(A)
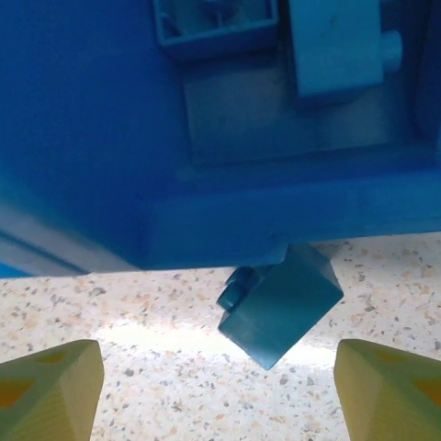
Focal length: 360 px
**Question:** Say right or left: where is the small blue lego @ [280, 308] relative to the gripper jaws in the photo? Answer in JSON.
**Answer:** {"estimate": "right"}

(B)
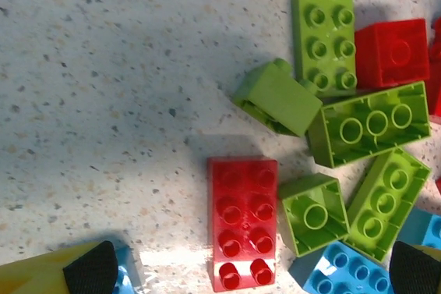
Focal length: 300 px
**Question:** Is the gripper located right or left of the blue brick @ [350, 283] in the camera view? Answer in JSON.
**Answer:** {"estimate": "left"}

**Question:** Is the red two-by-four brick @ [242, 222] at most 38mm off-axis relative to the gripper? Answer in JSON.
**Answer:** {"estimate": true}

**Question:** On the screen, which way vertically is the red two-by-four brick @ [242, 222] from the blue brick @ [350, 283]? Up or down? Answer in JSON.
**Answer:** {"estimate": "up"}

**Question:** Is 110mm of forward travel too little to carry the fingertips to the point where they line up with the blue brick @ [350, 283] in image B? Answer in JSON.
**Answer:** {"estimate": false}

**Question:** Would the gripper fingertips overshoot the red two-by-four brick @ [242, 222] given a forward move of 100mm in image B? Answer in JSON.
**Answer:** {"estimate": true}

